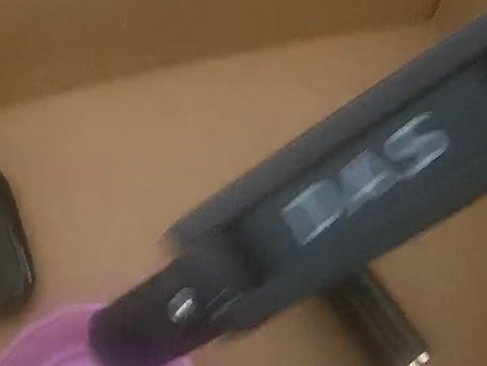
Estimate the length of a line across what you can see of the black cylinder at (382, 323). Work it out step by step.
Real size: about 2.1 cm
Edges: (355, 344), (402, 309)
Size in the image = sqrt((402 - 355)^2 + (344 - 309)^2) = 59 px
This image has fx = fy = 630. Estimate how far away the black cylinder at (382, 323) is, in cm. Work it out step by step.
Depth = focal length * real size / size in the image = 630 * 2.1 / 59 = 22.4 cm
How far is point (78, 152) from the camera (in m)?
0.236
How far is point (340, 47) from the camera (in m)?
0.274
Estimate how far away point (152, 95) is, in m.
0.250
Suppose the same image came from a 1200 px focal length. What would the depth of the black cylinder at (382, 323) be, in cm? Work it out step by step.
Depth = focal length * real size / size in the image = 1200 * 2.1 / 59 = 42.7 cm
